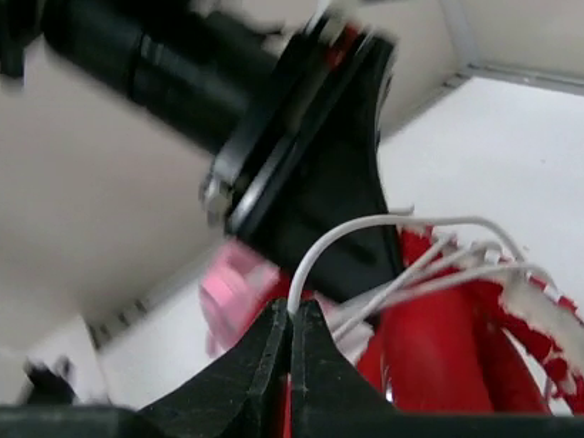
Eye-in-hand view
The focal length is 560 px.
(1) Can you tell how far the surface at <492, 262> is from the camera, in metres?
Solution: 0.196 m, roughly.
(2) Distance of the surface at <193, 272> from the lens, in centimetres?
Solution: I'd estimate 82.1 cm.
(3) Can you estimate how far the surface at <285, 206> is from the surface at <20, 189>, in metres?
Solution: 0.600 m or so.
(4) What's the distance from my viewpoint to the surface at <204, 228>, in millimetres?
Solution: About 845 mm.
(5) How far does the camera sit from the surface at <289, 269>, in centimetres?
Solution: 22.0 cm.
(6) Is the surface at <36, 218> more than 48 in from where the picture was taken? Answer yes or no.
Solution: No.
